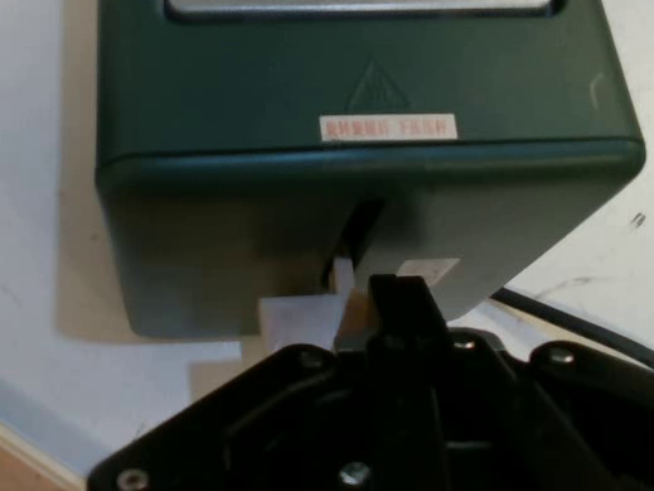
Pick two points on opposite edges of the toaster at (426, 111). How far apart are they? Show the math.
Real span ≈ 12.3 cm
Opposite edges: (98, 111), (634, 111)
Apparent span = 634 − 98 = 536 px
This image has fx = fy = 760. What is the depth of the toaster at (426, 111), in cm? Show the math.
Distance from the camera = focal length × real span ÷ apparent span = 760 × 12.3 ÷ 536 = 17.4 cm
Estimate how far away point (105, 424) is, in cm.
29.3
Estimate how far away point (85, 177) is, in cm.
33.1
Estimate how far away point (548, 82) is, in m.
0.176
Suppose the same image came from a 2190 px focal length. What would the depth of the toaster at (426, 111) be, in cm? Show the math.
Distance from the camera = focal length × real span ÷ apparent span = 2190 × 12.3 ÷ 536 = 50.3 cm
